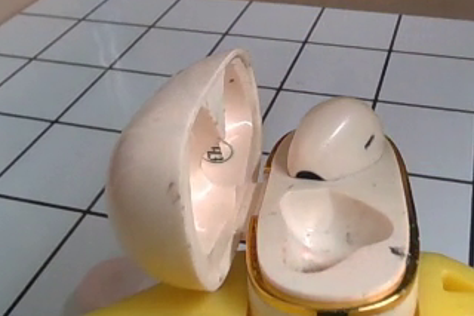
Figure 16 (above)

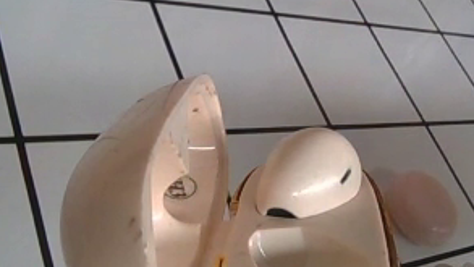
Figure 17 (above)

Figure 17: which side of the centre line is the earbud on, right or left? right
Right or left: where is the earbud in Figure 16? right
